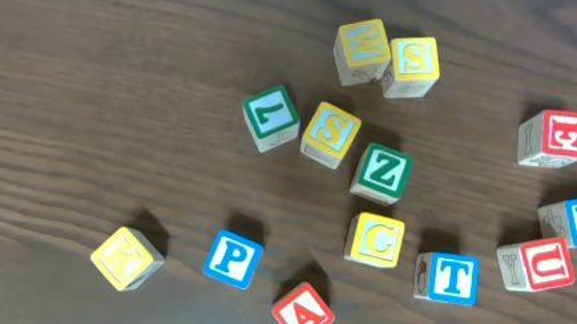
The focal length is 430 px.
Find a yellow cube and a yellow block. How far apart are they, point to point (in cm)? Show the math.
Yellow cube: pixel (335, 125), depth ≈ 28.3 cm
Yellow block: pixel (415, 51), depth ≈ 28.8 cm
Offset across the image ≈ 7.5 cm
Depth offset = 28.8 - 28.3 = 0.5 cm
Straight-line distance = √(offset across the image² + depth offset²) = √(7.5² + 0.5²) = 7.5 cm
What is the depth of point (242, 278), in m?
0.271
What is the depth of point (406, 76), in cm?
28.6
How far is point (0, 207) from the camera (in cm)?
31.0
